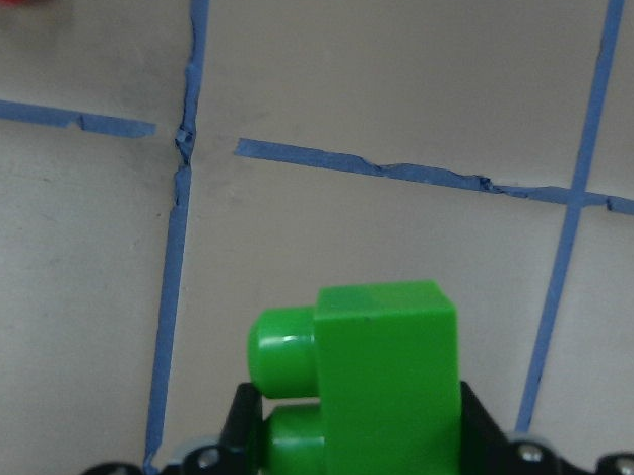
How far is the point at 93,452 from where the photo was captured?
0.972 feet

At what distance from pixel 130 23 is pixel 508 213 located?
24.4cm

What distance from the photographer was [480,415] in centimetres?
12.9

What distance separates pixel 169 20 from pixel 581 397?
0.350 m

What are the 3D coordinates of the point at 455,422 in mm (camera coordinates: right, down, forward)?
(38, 51, 130)

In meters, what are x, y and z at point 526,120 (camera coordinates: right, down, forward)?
(0.126, -0.070, 0.282)

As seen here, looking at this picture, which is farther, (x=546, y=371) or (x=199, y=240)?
(x=546, y=371)

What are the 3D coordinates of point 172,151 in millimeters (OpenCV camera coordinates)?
(-82, -49, 269)

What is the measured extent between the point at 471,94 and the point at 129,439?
0.298m

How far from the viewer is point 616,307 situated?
1.014 ft

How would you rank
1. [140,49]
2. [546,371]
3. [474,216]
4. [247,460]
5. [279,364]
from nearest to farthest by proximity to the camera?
1. [247,460]
2. [279,364]
3. [140,49]
4. [474,216]
5. [546,371]

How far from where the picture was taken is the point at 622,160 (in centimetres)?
29.2

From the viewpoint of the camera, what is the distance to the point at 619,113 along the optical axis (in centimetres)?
28.7

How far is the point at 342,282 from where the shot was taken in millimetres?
290

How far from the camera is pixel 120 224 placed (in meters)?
0.273

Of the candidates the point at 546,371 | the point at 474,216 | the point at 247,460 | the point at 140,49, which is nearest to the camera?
the point at 247,460

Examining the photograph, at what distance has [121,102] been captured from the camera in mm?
262

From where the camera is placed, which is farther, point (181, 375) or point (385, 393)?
point (181, 375)

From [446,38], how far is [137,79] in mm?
175

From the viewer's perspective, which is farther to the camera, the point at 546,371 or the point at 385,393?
the point at 546,371

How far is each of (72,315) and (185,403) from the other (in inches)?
3.41

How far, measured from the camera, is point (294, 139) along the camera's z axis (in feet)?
0.896

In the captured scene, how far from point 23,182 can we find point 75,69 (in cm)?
7.0
